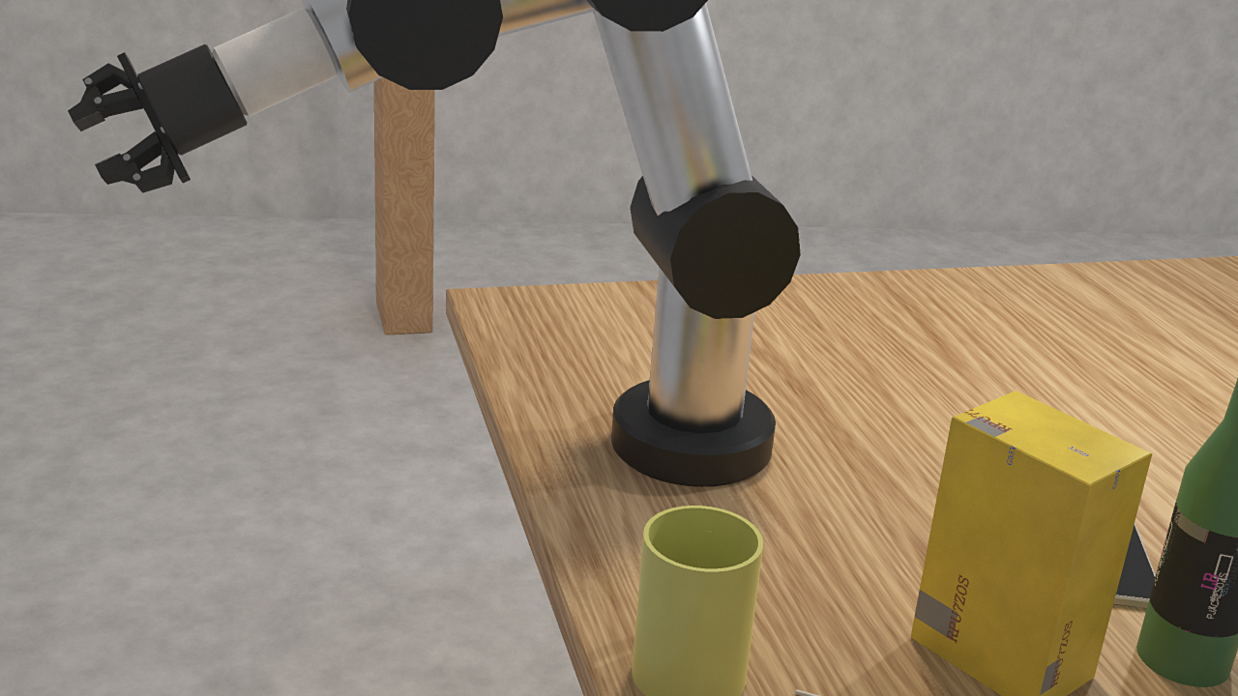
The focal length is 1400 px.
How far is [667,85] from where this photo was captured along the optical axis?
0.979 metres

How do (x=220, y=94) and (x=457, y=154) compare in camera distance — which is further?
(x=457, y=154)

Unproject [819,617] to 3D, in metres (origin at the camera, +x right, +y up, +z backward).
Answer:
(0.137, -0.184, -0.957)

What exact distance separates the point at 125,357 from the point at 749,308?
2.012 metres

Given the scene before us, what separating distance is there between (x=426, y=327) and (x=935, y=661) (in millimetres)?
2122

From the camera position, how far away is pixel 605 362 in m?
1.297

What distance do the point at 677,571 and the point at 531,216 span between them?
2.818 meters

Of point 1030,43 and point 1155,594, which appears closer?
point 1155,594

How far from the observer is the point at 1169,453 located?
3.952 ft

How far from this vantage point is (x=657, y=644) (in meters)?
0.849

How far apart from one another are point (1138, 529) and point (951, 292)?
46.6 centimetres

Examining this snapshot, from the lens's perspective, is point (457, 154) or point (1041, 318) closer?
point (1041, 318)

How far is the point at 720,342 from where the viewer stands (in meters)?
1.079

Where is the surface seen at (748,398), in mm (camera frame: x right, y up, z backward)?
(108, -42, -1170)

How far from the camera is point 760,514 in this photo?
1.072 metres

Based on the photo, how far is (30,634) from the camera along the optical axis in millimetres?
1965

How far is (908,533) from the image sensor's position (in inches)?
41.80
